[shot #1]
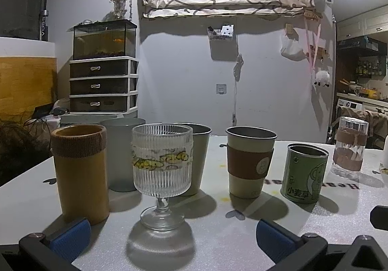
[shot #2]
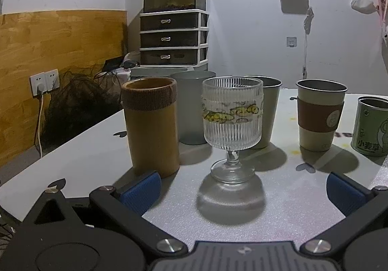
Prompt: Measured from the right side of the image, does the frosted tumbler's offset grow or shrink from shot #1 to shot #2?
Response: shrink

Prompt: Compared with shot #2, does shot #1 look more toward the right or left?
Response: right

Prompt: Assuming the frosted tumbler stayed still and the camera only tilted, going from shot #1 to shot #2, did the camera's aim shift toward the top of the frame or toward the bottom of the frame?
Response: toward the bottom of the frame

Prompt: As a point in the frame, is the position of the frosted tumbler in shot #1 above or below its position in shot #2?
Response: below

